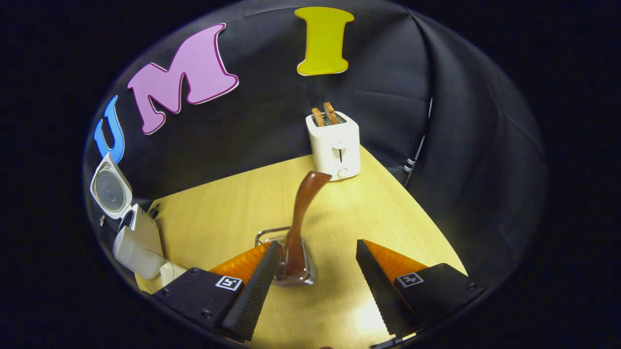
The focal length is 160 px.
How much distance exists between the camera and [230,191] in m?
0.479

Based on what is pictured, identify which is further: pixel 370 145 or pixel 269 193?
pixel 370 145

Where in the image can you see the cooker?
(138, 245)

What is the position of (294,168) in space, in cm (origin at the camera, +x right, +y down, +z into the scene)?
(-5.7, -4.0, 52.3)

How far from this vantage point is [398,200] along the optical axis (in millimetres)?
333

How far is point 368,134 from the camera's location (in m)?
0.532

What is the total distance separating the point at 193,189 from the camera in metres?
0.527

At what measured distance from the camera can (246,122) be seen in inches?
16.18

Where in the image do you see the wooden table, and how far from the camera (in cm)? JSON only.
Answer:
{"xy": [233, 218], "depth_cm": 38.4}

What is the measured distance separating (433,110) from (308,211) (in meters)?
0.556

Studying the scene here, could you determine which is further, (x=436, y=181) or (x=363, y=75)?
(x=436, y=181)

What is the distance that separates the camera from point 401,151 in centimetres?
55.6

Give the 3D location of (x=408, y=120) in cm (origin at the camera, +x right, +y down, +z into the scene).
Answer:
(36.0, -24.2, 45.6)

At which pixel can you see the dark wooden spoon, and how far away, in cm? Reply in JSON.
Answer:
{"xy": [300, 212], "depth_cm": 18.3}

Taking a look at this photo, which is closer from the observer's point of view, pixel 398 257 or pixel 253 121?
pixel 398 257

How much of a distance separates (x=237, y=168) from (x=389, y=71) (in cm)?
66.6

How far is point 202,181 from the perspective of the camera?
52.4cm

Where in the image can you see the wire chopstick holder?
(291, 257)

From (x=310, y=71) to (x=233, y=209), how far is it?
0.504 metres

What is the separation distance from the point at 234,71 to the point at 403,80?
1.674 feet

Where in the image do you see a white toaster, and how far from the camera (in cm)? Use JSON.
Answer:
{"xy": [335, 145], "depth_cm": 35.2}

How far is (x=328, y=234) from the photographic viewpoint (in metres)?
0.304
